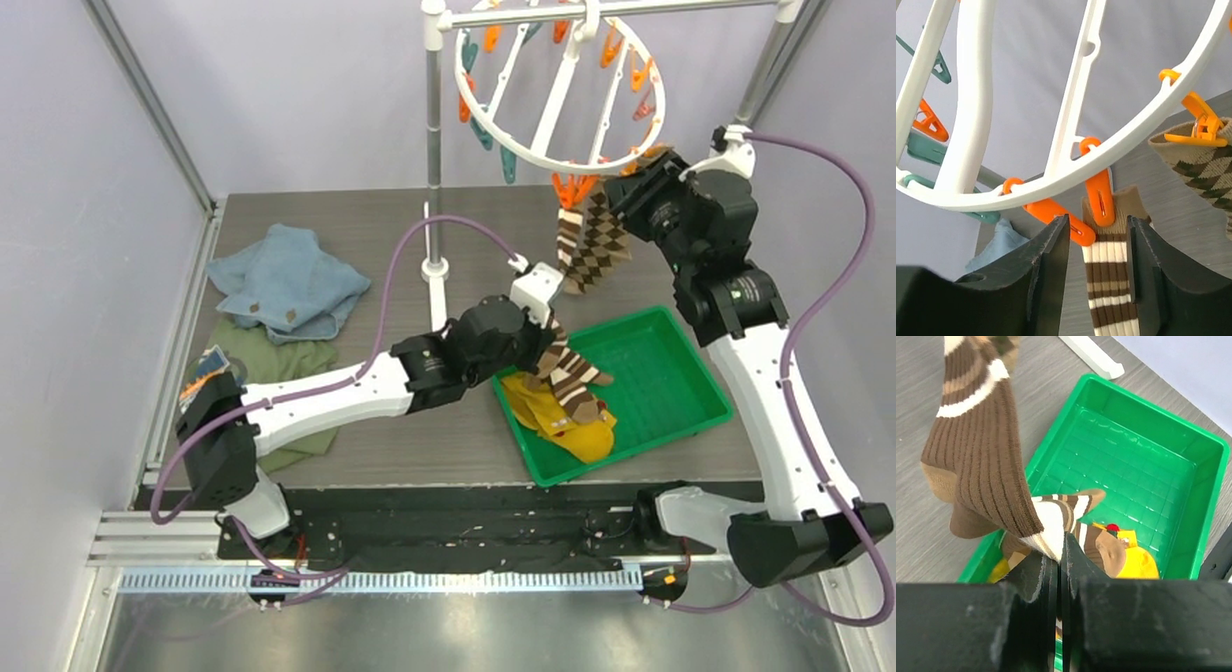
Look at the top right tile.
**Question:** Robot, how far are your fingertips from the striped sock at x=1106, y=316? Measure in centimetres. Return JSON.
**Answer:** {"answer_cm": 9.3}

